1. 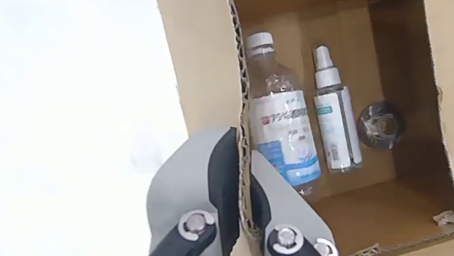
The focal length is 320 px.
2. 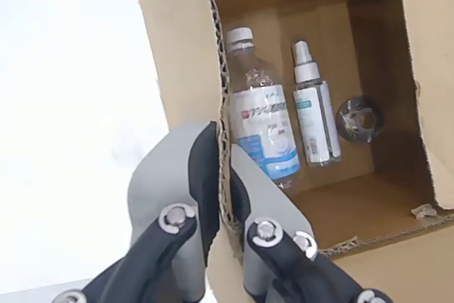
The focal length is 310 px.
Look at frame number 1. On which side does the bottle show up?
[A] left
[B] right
[B] right
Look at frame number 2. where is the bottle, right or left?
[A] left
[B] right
[B] right
